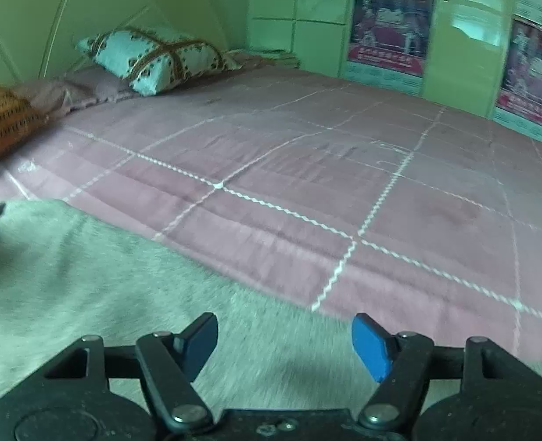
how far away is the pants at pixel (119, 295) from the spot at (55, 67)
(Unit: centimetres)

Approx. 102.3 cm

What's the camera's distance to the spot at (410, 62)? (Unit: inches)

Approx. 51.6 in

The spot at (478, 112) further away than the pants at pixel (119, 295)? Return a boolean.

True

